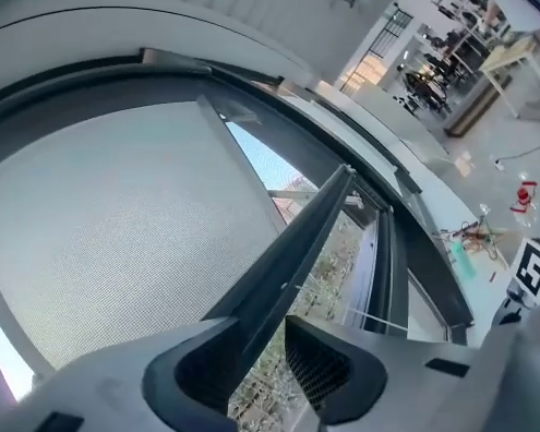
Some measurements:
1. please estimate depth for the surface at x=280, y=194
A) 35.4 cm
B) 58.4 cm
B
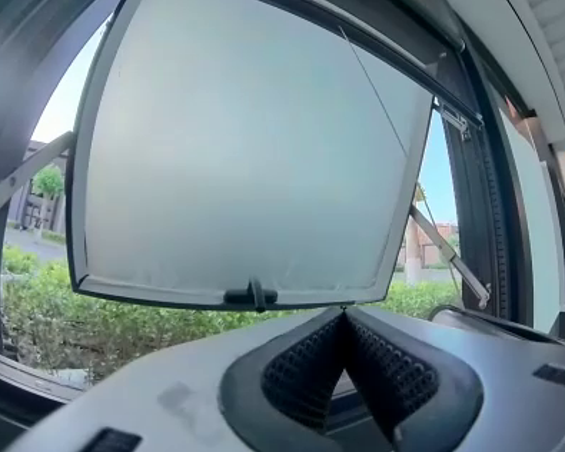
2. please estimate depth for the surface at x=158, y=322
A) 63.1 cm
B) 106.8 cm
B
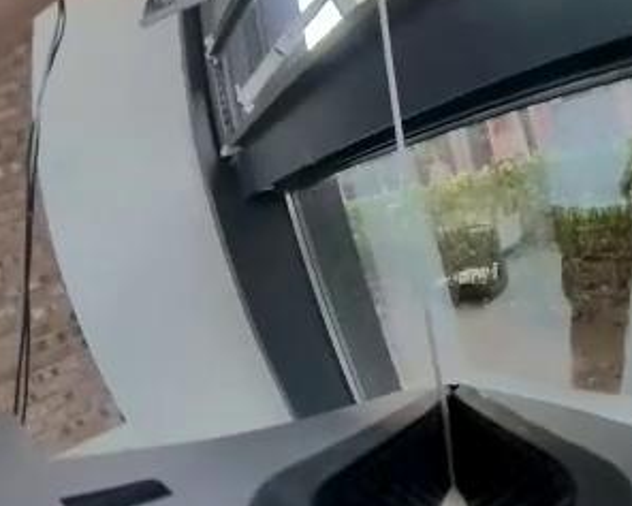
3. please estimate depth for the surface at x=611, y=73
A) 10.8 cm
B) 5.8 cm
A
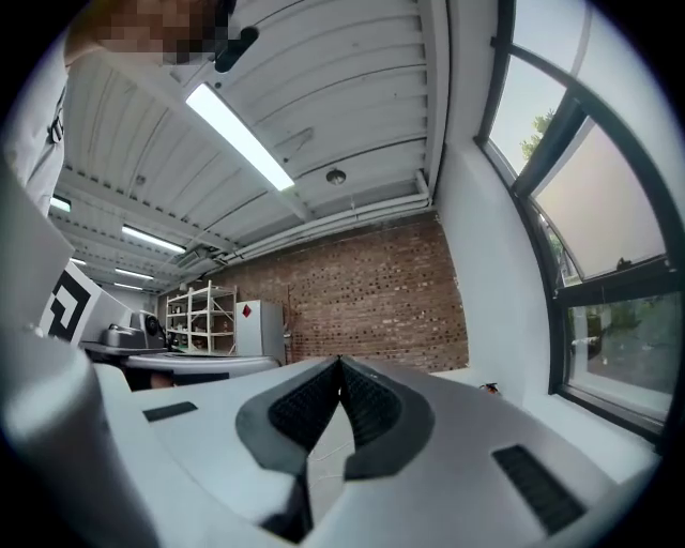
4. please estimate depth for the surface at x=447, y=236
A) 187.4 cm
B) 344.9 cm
A
